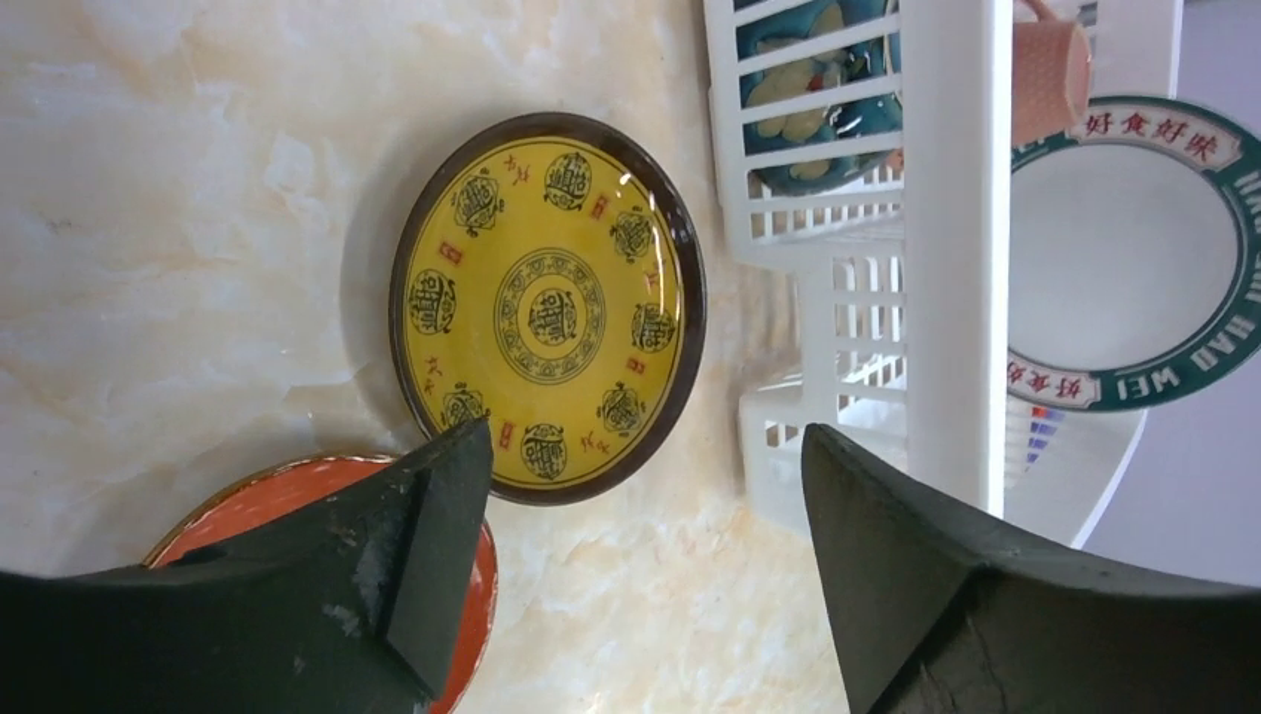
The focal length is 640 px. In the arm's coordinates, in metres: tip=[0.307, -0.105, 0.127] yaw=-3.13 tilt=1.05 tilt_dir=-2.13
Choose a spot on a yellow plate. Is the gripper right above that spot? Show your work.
Yellow plate: at (549, 281)
Spot straight below the gripper: (437, 401)
Gap right in the picture ≈ 0.050 m
Gap up in the picture ≈ 0.043 m
Picture right, in the arm's axes = (cos(yaw), sin(yaw)) = (cos(-3.13), sin(-3.13)) = (-1.000, -0.012)
Picture up, in the arm's axes = (-sin(yaw), cos(yaw)) = (0.012, -1.000)
Move = gap right × picture right + gap up × picture up = 0.050 × (-1.000, -0.012) + 0.043 × (0.012, -1.000) = (-0.049, -0.044) m
Target = tip + move = (0.307, -0.105) + (-0.049, -0.044) = (0.258, -0.149) m
Distance to move = √((-0.049)² + (-0.044)²) = 0.066 m
Lined up (within 0.02 m)? 0.066 ≥ 0.02, so no
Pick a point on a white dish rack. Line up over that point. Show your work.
White dish rack: at (887, 246)
Spot straight below the gripper: (437, 401)
Gap right in the picture ≈ 0.137 m
Gap up in the picture ≈ 0.057 m
Picture right, in the arm's axes = (cos(yaw), sin(yaw)) = (cos(-3.13), sin(-3.13)) = (-1.000, -0.012)
Picture up, in the arm's axes = (-sin(yaw), cos(yaw)) = (0.012, -1.000)
Move = gap right × picture right + gap up × picture up = 0.137 × (-1.000, -0.012) + 0.057 × (0.012, -1.000) = (-0.136, -0.059) m
Target = tip + move = (0.307, -0.105) + (-0.136, -0.059) = (0.171, -0.164) m
Distance to move = √((-0.136)² + (-0.059)²) = 0.148 m
Lined up before moving (within 0.02 m)? 0.148 ≥ 0.02, so no
